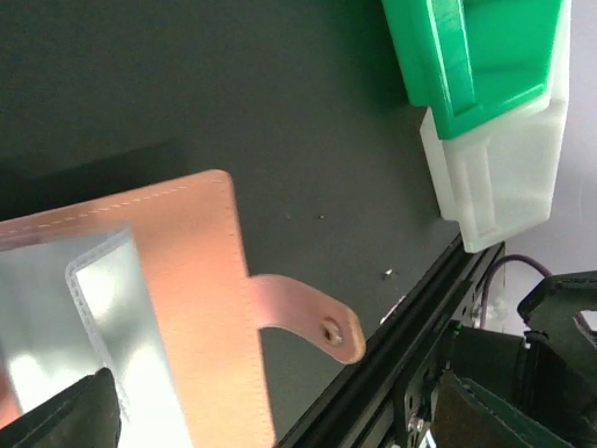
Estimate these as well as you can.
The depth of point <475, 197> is 32.9 cm.
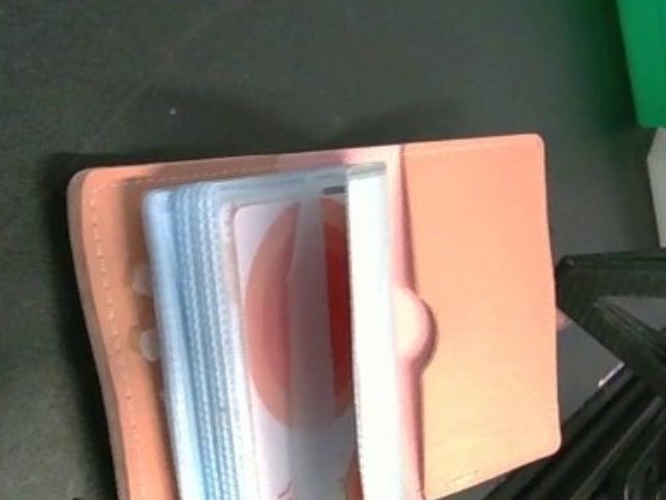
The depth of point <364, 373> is 13.3 cm.
